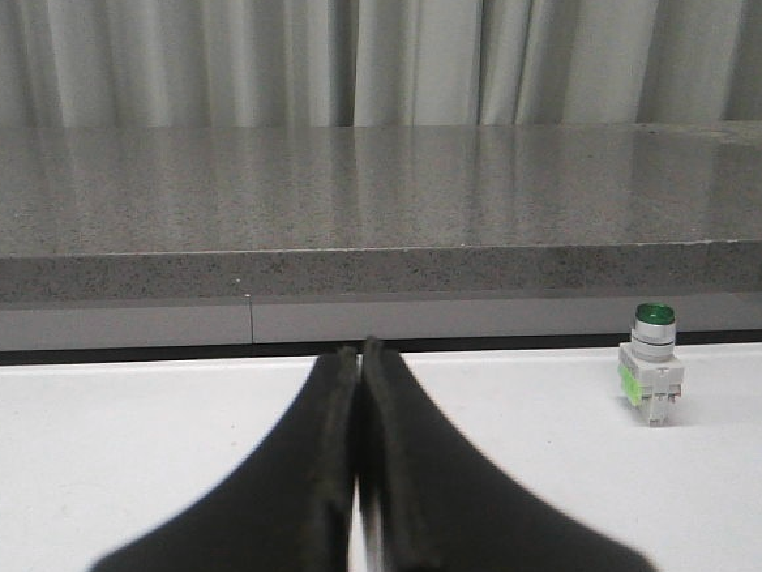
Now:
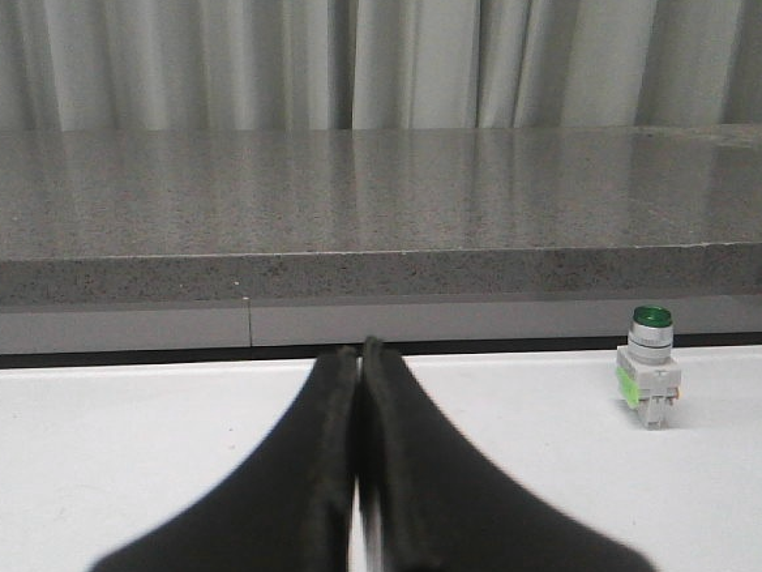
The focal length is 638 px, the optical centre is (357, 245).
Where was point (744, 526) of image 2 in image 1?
[747, 524]
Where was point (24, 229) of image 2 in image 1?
[25, 225]
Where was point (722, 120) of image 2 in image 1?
[724, 118]
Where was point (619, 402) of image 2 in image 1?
[621, 400]
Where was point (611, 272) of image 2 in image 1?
[613, 269]
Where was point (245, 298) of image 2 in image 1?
[247, 295]
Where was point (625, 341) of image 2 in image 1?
[628, 338]
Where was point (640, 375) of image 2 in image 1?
[642, 372]
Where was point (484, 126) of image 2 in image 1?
[486, 123]
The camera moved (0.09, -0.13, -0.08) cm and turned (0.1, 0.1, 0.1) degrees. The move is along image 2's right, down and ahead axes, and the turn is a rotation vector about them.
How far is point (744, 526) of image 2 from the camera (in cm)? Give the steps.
Same point in image 1: (747, 524)
Lens distortion: small
With the camera's turn undone = (747, 524) rotated by (-0.1, -0.1, -0.1) degrees = (746, 524)
Shift in x = 746 - 744 = 2 px, too small to triangulate
Depth ≈ 36.0 cm
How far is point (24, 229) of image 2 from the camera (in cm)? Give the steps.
Same point in image 1: (25, 225)
Lens distortion: small
With the camera's turn undone = (25, 225) rotated by (-0.1, -0.1, -0.1) degrees = (24, 227)
Shift in y = 227 - 229 = -2 px, too small to triangulate
Depth ≈ 58.1 cm
